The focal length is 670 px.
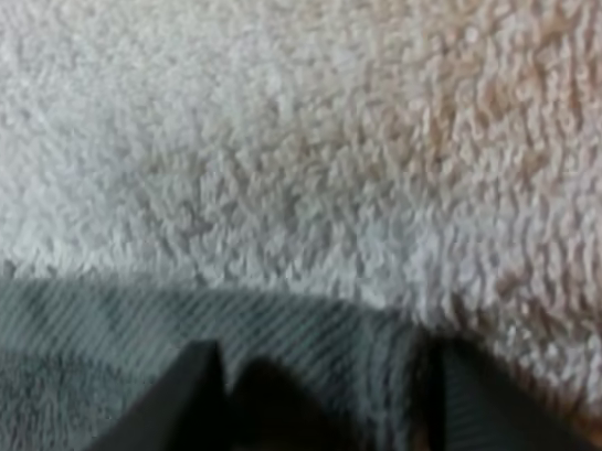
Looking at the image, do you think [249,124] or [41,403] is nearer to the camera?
[249,124]

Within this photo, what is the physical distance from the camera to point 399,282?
0.114 m

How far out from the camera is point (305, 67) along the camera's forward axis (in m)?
0.109

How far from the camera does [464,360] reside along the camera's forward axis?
100 mm

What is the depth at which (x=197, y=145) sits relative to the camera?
12.1 cm

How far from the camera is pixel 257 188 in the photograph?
0.391 feet

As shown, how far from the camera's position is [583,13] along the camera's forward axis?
9.4cm

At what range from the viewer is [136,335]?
5.47 inches

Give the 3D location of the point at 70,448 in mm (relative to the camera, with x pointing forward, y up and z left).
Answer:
(154, -51, 53)

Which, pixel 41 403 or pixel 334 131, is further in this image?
pixel 41 403

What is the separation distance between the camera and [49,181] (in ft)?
0.456

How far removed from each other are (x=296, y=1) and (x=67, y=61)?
49mm

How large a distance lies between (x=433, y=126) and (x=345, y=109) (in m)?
0.014

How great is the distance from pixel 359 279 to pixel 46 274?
73 millimetres

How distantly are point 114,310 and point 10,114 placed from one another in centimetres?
4.5

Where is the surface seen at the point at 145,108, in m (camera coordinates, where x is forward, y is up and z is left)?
(0.124, 0.022, 0.029)

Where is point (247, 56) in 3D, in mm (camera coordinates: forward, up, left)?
(112, 28, 9)

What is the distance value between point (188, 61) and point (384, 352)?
0.060 m

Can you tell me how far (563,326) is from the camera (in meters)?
0.105
